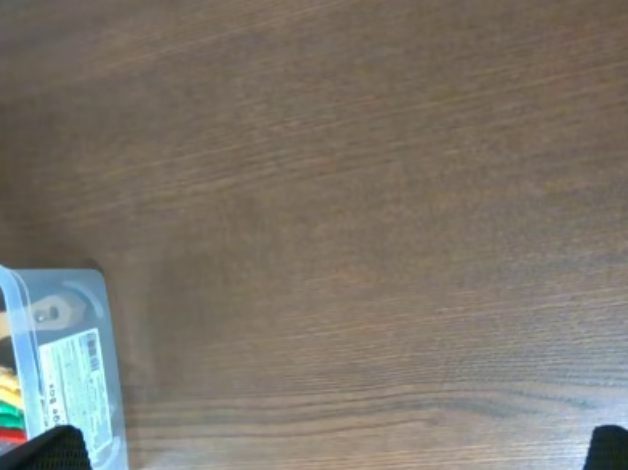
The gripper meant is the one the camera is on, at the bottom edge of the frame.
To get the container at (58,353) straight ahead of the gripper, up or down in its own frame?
down
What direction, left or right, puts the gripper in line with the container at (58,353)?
left
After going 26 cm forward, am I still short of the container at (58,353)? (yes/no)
no
